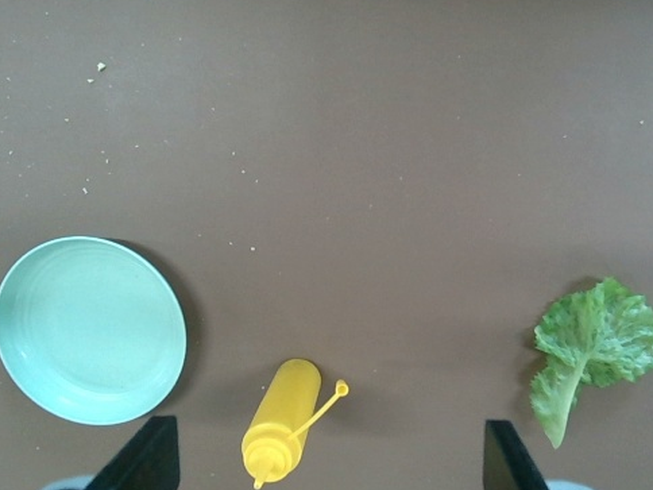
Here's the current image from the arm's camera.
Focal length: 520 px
In camera coordinates, point x=443, y=154 has a depth of 19.5 inches.
From where the picture was taken, point x=131, y=49 is about 20.3 inches away.
In the real scene, point x=131, y=49 and point x=319, y=182 are separated by 8.7 inches, point to point.
In camera coordinates, point x=99, y=164 has a depth of 21.3 inches.
Point x=235, y=196 appears at a camera distance of 20.8 inches.
The depth of point x=224, y=81 is 20.1 inches.
